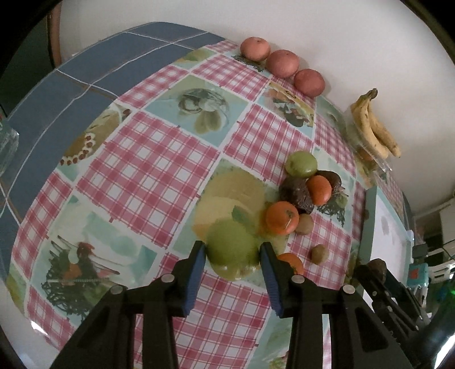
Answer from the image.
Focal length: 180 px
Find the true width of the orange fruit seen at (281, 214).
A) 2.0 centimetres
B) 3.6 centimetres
B)
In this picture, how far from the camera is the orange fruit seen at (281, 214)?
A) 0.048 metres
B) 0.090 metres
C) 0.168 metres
C)
